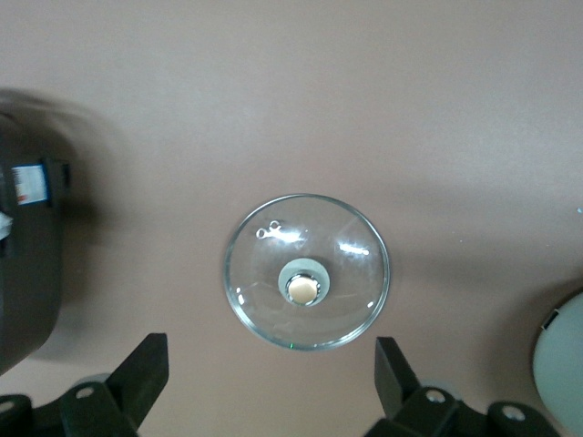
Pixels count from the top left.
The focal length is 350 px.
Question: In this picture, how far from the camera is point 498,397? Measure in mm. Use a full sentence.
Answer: Looking through the camera, point 498,397 is about 536 millimeters away.

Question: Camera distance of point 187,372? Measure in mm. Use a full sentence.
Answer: From the viewpoint of this photo, point 187,372 is 561 millimeters away.

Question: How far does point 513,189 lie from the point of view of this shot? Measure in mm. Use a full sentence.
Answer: In this image, the depth of point 513,189 is roughly 478 millimeters.

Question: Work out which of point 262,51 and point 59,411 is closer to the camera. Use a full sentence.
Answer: Of point 262,51 and point 59,411, the one in front from the camera's view is point 59,411.

